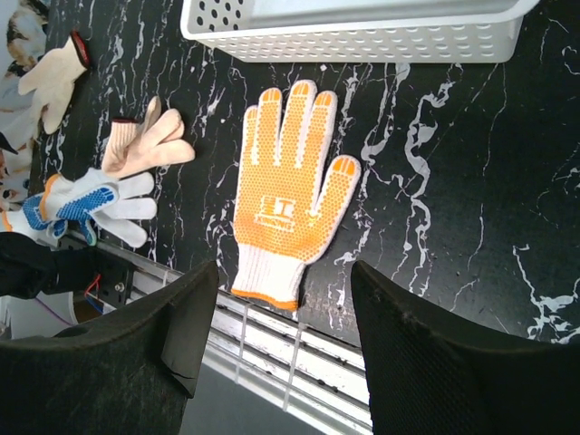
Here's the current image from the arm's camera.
With the camera turned upside down around its lens axis, which side of the orange-dotted glove at (x=290, y=199) would the small tan glove at (x=145, y=140) be on, right or left?
Answer: right
Would a block dropped immediately to the image-right of the small tan glove at (x=145, y=140) crowd the space between the small tan glove at (x=145, y=140) and the orange-dotted glove at (x=290, y=199)?
Answer: yes
